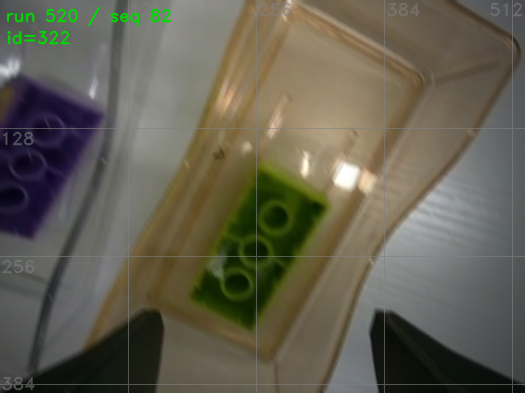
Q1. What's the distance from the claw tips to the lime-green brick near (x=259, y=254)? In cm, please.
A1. Around 5.5 cm to the lime-green brick near (x=259, y=254).

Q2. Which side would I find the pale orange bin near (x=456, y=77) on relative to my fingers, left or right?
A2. My answer: right.

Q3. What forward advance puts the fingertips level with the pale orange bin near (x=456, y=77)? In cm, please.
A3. I'd say 7.7 cm.

